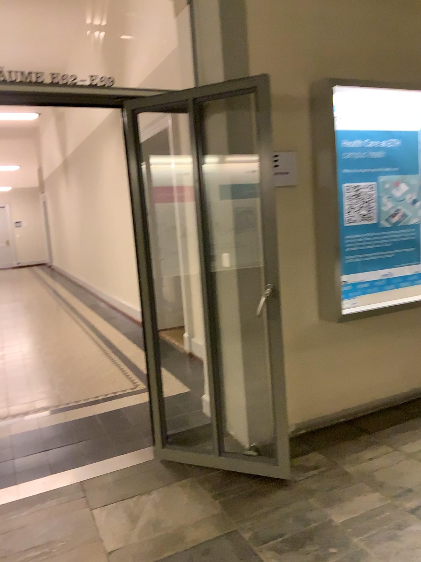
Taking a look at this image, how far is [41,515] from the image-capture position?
2.34 meters

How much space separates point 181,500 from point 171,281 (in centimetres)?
265

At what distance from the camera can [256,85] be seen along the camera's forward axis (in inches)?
88.9

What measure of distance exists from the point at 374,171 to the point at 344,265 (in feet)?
2.19

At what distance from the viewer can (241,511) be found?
2.28 m

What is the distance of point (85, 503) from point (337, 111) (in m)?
2.69

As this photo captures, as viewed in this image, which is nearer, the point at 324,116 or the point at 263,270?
the point at 263,270

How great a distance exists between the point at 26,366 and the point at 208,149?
317 cm

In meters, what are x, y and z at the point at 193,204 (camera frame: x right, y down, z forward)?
(-0.09, -0.37, 2.45)

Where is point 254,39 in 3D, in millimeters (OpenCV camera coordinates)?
(260, -1362, 2703)

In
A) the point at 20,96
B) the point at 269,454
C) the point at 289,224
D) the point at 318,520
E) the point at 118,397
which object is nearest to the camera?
the point at 318,520

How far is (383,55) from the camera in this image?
3.11 meters

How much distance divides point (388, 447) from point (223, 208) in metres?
1.74

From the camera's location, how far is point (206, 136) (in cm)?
281

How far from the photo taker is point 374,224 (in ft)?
10.4

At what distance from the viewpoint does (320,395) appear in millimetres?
3148

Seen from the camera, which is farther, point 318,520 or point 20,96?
point 20,96

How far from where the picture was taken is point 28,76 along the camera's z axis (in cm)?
257

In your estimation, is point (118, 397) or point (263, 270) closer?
point (263, 270)

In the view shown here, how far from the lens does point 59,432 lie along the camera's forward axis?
10.8ft

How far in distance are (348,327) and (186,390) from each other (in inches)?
53.8

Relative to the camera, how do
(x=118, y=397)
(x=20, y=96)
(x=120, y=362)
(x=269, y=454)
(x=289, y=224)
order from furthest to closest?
(x=120, y=362), (x=118, y=397), (x=289, y=224), (x=269, y=454), (x=20, y=96)

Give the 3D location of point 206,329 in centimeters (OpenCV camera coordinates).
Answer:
(-2, 29, 253)
